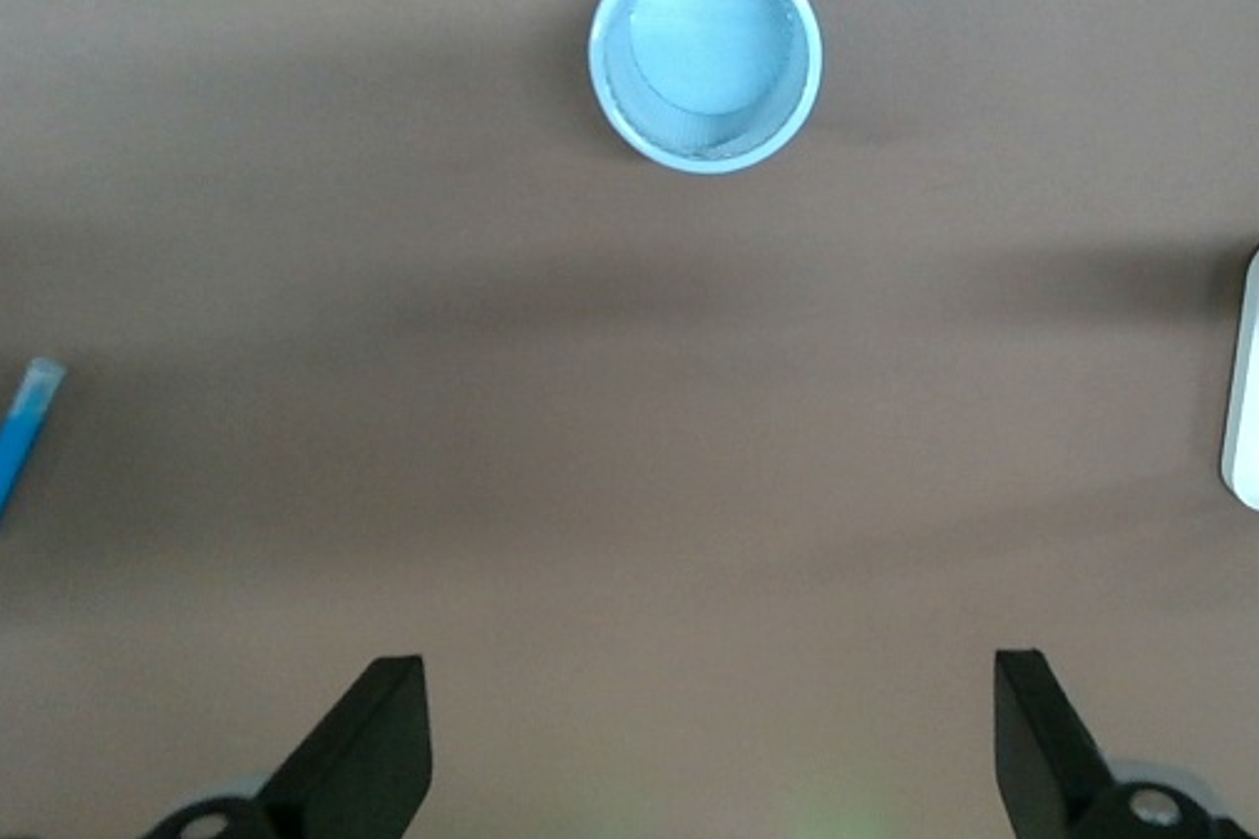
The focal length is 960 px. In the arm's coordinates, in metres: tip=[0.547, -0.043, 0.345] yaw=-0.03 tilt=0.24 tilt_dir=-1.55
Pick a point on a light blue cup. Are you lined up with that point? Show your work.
Light blue cup: at (706, 55)
Where the gripper would land: (738, 198)
Gap right in the image ≈ -0.013 m
Gap up in the image ≈ 0.072 m
Image right, in the arm's axes = (cos(yaw), sin(yaw)) = (cos(-0.03), sin(-0.03)) = (1.000, -0.030)
Image up, in the arm's axes = (-sin(yaw), cos(yaw)) = (0.030, 1.000)
Move = gap right × image right + gap up × image up = -0.013 × (1.000, -0.030) + 0.072 × (0.030, 1.000) = (-0.011, 0.072) m
New position = tip + move = (0.547, -0.043) + (-0.011, 0.072) = (0.536, 0.029) m
Distance to move = √((-0.011)² + 0.072²) = 0.073 m
Lined up (within 0.02 m)? 0.073 ≥ 0.02, so no
